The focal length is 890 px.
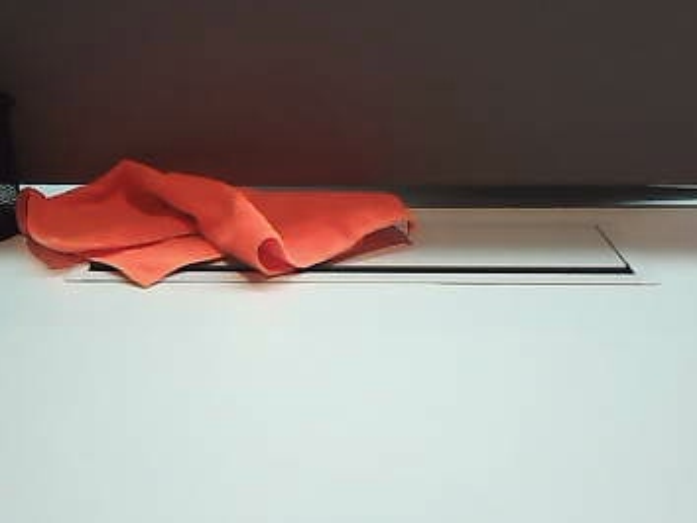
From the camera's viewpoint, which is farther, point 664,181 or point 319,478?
point 664,181

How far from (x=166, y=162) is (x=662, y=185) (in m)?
0.40

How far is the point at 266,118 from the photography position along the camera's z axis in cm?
70.1

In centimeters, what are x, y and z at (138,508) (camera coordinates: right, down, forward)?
(-9.1, 10.7, 37.7)

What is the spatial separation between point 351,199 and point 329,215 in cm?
3.5

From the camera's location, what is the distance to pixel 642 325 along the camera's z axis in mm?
555

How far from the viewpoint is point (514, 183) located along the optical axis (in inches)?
28.84

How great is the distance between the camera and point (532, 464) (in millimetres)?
417

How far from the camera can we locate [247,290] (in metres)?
0.59

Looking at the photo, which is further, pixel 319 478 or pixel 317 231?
pixel 317 231

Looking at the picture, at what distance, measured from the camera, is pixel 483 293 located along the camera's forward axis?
594 mm

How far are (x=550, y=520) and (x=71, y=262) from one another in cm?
39.4

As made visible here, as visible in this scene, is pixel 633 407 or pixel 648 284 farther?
pixel 648 284

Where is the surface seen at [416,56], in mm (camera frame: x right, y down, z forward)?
(50, -153, 683)

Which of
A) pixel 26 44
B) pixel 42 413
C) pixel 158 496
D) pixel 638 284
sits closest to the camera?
pixel 158 496

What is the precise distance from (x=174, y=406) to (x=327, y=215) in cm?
25.0

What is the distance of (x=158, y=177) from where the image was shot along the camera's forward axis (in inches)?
27.21

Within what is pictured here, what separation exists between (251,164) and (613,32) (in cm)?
28.6

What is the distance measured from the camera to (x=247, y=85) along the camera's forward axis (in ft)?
2.26

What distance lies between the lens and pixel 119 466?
405 millimetres

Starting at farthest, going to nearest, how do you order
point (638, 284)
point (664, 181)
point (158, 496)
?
point (664, 181) > point (638, 284) > point (158, 496)

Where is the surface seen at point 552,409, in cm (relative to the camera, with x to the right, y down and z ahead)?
(10.4, 7.6, 46.2)

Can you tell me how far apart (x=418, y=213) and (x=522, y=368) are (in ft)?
0.85
